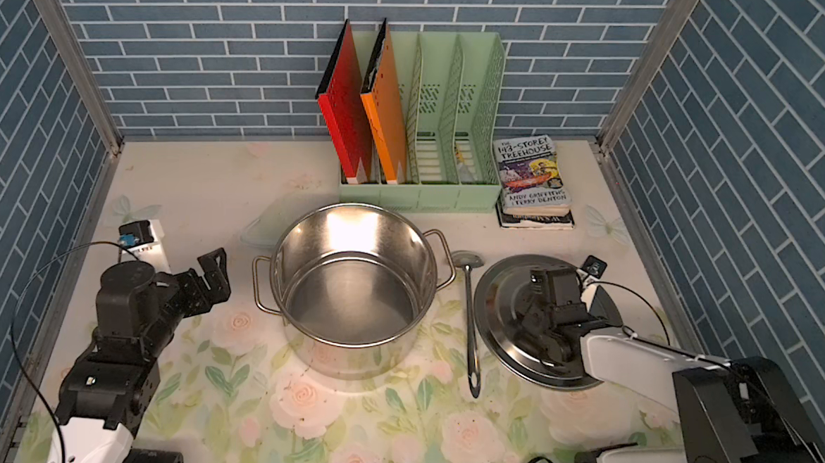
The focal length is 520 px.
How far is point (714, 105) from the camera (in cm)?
92.5
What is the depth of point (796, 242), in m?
0.759
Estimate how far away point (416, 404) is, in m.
0.850
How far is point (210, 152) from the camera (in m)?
1.221
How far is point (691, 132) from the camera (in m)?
0.984
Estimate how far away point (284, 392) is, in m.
0.861
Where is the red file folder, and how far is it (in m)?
(339, 93), 0.902 m
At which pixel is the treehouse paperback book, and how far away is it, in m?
(532, 185), 1.086 m
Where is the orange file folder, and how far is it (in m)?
(379, 91), 0.905 m
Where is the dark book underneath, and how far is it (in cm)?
(566, 218), 106.8 cm
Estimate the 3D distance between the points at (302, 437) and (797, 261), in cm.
78.0
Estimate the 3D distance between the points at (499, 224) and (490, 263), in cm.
10.4
